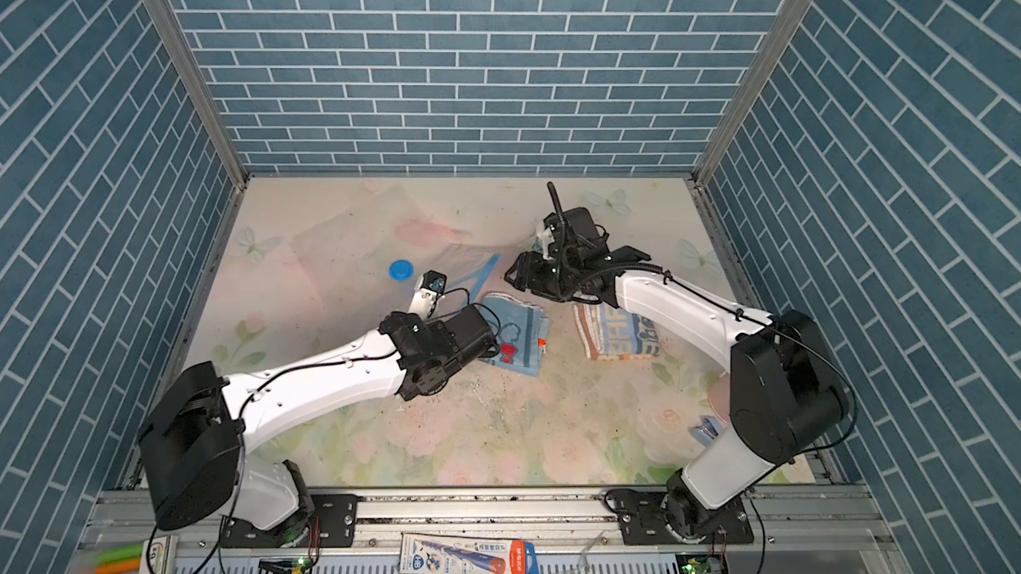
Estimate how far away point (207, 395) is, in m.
0.47
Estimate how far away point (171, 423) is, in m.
0.43
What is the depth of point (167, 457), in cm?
43.8
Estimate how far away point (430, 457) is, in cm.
81.6
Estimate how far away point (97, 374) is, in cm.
77.0
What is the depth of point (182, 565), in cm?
71.9
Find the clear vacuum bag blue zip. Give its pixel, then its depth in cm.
(364, 267), 106.7 cm
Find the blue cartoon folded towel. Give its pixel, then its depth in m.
(521, 329), 0.946 m
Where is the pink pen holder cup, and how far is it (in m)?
(710, 428), 0.830 m
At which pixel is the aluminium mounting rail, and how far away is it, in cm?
(111, 519), 76.2 cm
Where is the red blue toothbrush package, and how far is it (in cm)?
(444, 555), 71.4 cm
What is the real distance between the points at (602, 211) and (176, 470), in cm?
99.1
